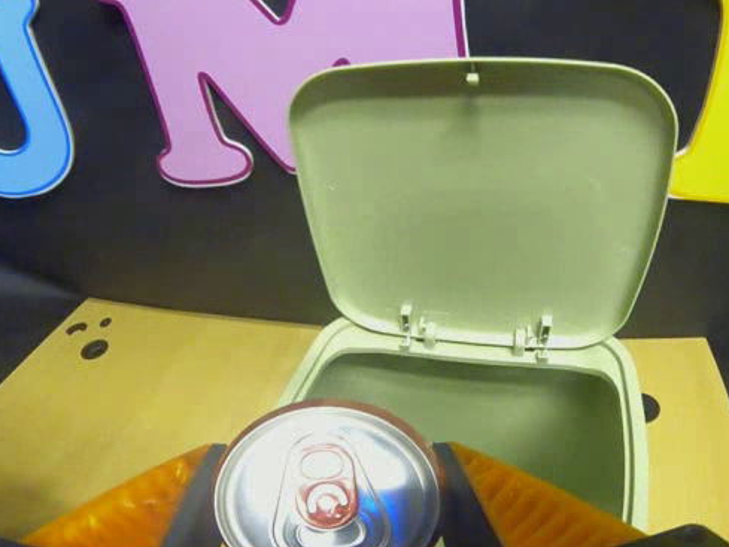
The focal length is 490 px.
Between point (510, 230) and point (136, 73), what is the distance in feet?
1.366

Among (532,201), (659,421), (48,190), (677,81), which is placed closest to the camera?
(532,201)

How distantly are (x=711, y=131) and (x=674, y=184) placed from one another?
0.256 feet

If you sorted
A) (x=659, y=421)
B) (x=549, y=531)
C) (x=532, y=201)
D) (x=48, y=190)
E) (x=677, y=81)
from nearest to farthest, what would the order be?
(x=549, y=531) → (x=532, y=201) → (x=677, y=81) → (x=659, y=421) → (x=48, y=190)

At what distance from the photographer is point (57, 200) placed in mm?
570

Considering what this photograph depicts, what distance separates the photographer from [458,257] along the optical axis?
0.962 feet

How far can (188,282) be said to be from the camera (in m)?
0.672

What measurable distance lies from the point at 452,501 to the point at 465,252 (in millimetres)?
206

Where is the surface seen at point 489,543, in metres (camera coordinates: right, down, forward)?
(0.026, 0.062, 0.080)

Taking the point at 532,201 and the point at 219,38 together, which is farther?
the point at 219,38

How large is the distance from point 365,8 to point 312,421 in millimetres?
369

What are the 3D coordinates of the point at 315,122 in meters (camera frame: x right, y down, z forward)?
(-0.026, -0.094, 0.252)

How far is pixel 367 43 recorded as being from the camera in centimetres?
36.4

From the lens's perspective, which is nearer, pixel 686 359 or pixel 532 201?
pixel 532 201

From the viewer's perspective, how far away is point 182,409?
572 mm

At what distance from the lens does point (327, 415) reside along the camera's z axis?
10.9 cm

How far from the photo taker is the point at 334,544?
9.1 centimetres

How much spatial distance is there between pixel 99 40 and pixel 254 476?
513 millimetres

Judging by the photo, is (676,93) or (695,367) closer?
(676,93)

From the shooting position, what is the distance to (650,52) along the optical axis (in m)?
0.314

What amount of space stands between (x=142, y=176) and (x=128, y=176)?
0.022 m

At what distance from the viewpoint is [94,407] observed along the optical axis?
567 millimetres

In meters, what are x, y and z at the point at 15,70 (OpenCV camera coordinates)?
(-0.417, -0.277, 0.415)
